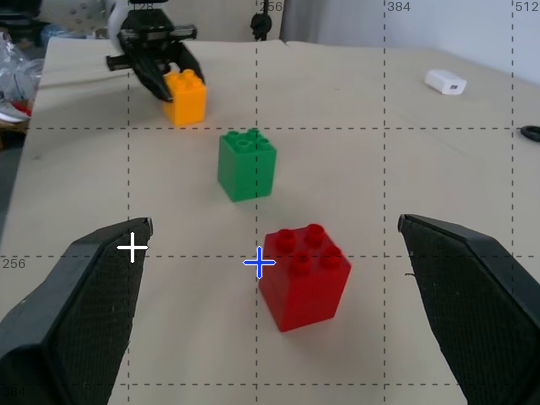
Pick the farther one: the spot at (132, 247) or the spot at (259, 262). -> The spot at (259, 262)
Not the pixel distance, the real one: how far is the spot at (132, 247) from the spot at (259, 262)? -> 13.3 centimetres
